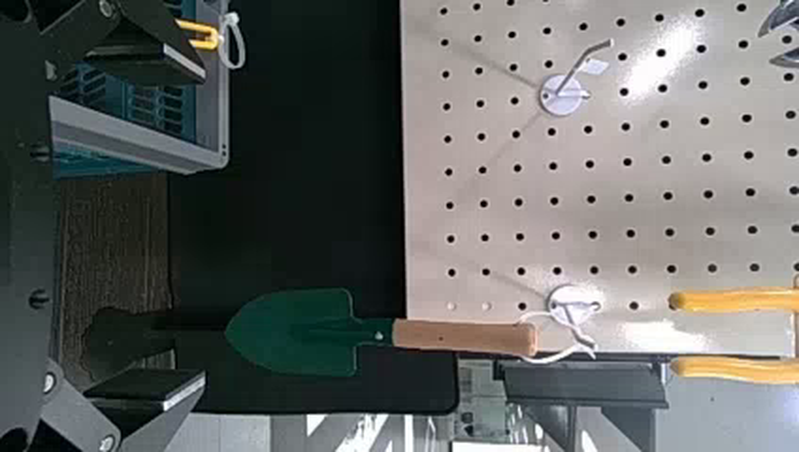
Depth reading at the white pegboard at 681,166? About 32.1 cm.
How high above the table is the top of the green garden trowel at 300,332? About 13.8 cm.
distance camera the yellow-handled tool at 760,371 About 23.0 cm.
